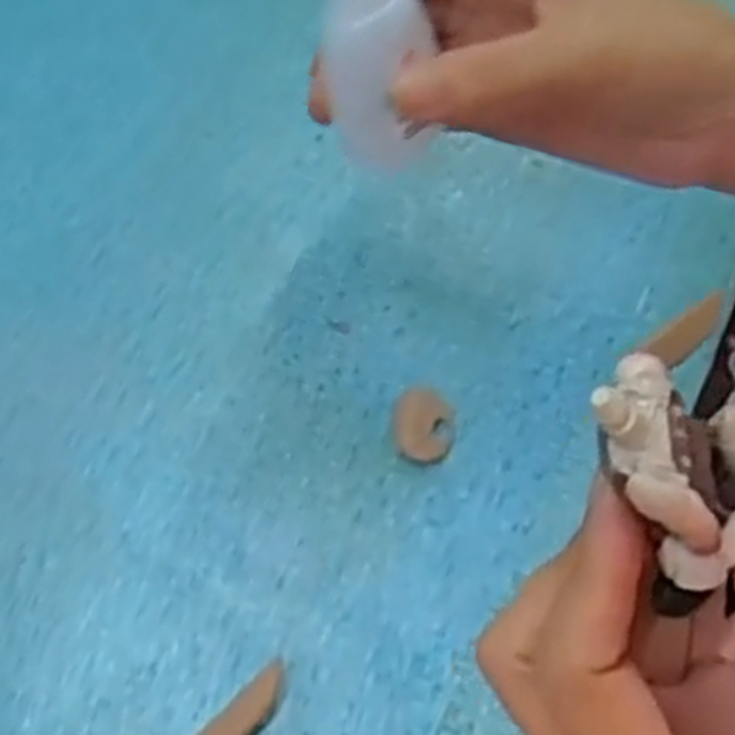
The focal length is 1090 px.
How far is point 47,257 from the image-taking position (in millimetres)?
370

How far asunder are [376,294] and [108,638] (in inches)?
5.50

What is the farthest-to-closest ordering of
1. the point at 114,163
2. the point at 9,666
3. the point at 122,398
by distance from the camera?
the point at 114,163 > the point at 122,398 > the point at 9,666

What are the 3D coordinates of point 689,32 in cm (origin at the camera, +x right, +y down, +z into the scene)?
(8.5, -8.9, 29.1)

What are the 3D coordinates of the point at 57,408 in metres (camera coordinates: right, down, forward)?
(-0.100, 0.013, 0.350)

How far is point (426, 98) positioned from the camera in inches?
11.00

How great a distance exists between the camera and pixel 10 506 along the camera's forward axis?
335 millimetres

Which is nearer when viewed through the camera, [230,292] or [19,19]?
[230,292]

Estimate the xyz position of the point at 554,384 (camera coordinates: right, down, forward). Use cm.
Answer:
(5.9, 0.4, 36.6)

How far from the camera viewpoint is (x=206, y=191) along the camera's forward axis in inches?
15.39

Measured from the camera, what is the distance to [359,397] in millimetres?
359

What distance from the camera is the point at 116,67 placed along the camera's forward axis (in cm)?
41.3

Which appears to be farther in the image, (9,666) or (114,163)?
(114,163)

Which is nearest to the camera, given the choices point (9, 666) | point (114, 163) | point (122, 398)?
point (9, 666)

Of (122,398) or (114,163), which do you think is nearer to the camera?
(122,398)

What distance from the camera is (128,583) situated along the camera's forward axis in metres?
0.328

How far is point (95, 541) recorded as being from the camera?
33.2cm

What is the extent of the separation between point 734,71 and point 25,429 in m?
0.233

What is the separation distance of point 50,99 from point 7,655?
20.4cm

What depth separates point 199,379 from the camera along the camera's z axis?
357mm

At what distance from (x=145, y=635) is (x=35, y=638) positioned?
0.031 m

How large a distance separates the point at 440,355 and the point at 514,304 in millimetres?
33

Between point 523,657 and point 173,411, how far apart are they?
0.154 m
